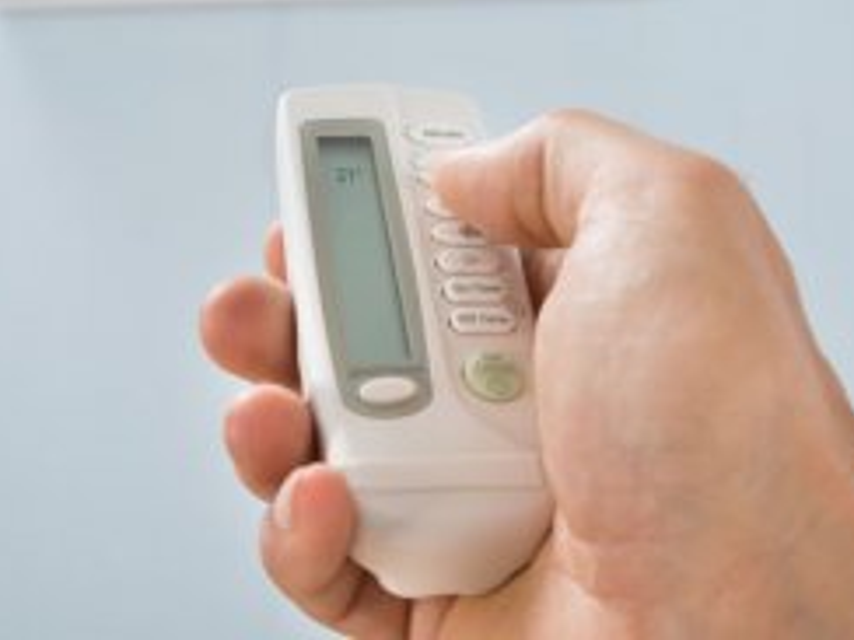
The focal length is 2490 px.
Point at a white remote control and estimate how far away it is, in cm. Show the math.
Pixel: (411, 340)
Endpoints: (348, 89), (474, 592)
Span in the image = sqrt((474 - 348)^2 + (592 - 89)^2) = 519 px
Real span ≈ 11.9 cm
Distance from the camera = focal length * real span / span in the image = 2490 * 11.9 / 519 = 57.1 cm
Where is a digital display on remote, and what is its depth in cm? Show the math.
Pixel: (358, 257)
Endpoints: (341, 138), (379, 368)
Span in the image = sqrt((379 - 341)^2 + (368 - 138)^2) = 233 px
Real span ≈ 5.5 cm
Distance from the camera = focal length * real span / span in the image = 2490 * 5.5 / 233 = 58.8 cm
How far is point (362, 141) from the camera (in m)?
0.61
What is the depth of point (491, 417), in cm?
55.7
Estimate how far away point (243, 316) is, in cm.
63.4
